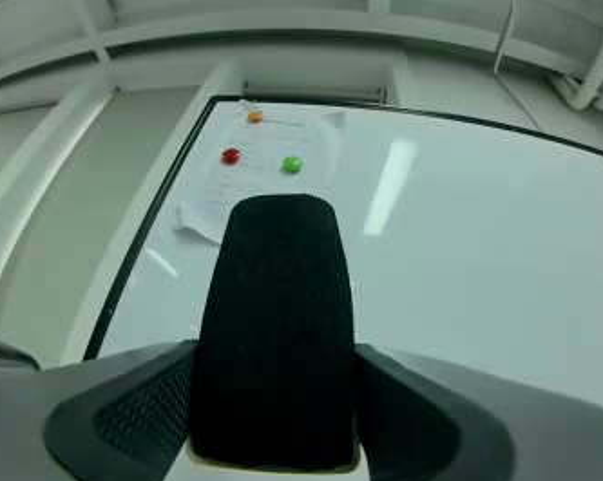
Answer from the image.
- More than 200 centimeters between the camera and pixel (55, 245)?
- No
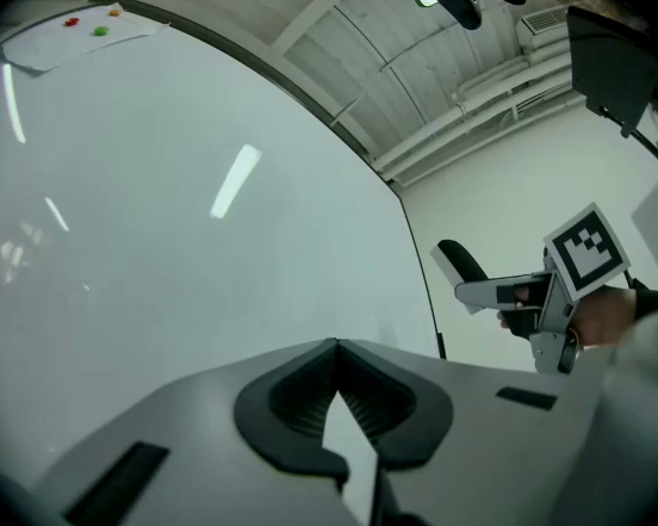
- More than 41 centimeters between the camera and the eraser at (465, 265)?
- No
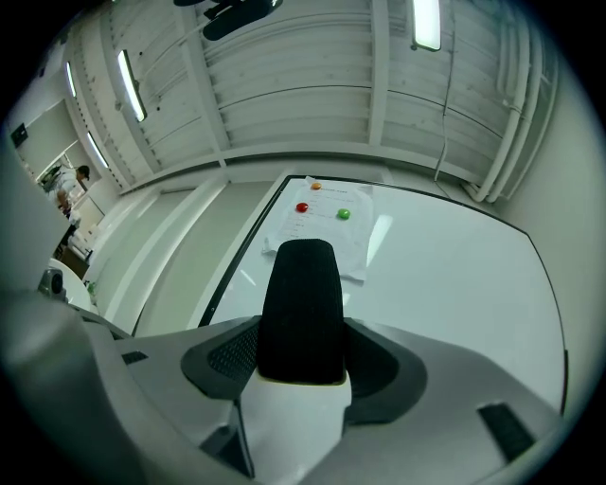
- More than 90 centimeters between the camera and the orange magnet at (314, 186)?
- No
